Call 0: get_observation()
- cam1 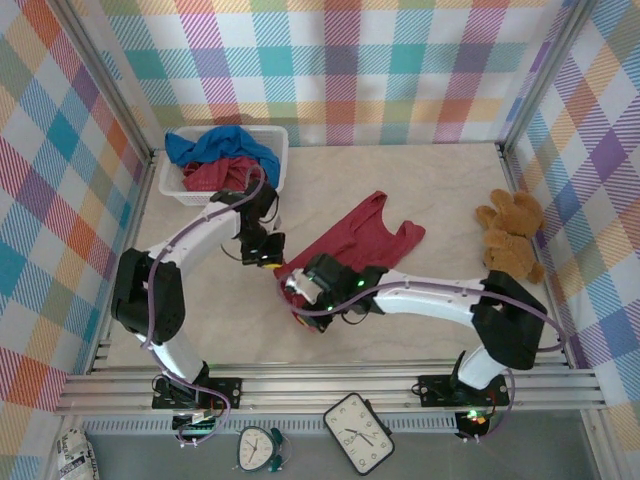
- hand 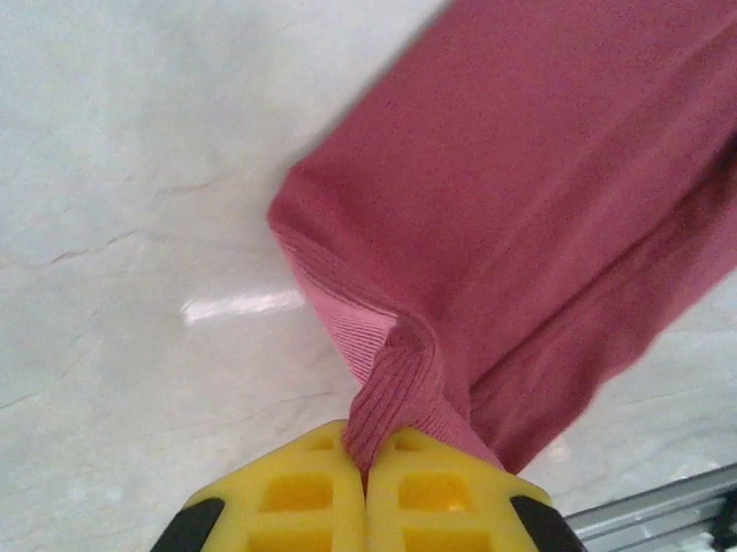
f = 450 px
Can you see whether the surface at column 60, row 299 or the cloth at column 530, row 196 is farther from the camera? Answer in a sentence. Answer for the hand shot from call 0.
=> The cloth at column 530, row 196 is deeper.
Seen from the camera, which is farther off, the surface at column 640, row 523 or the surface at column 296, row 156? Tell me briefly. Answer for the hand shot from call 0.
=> the surface at column 640, row 523
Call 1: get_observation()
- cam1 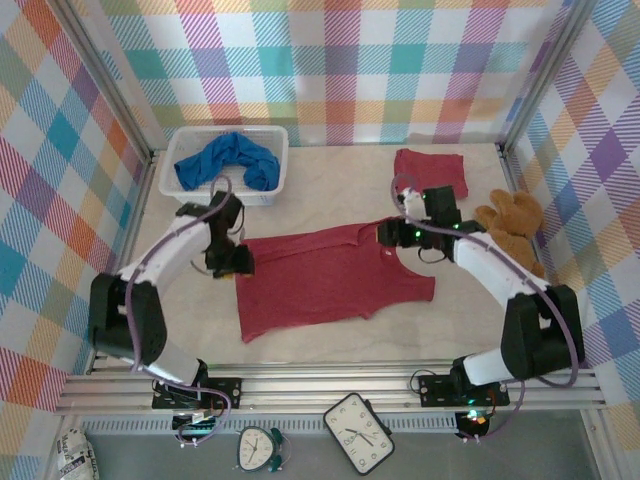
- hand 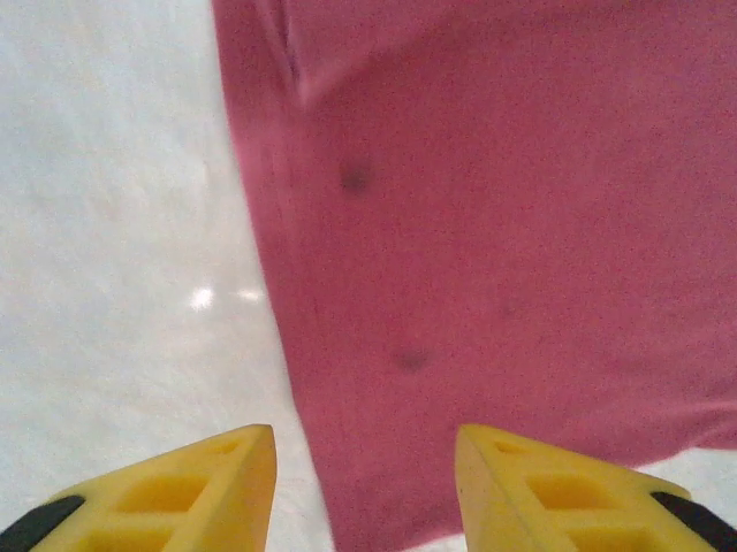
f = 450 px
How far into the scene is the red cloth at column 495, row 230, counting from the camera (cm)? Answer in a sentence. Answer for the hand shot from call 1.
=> It's 16.4 centimetres away.
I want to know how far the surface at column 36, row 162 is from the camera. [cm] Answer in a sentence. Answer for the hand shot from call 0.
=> It's roughly 13.0 centimetres from the lens.
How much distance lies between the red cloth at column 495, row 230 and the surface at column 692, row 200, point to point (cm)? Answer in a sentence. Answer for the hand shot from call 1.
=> That's roughly 7.7 centimetres.
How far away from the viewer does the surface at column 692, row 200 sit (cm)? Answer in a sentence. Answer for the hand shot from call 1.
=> The camera is 16.8 centimetres from the surface at column 692, row 200.
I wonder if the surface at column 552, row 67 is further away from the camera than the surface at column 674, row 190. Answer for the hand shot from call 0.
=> no
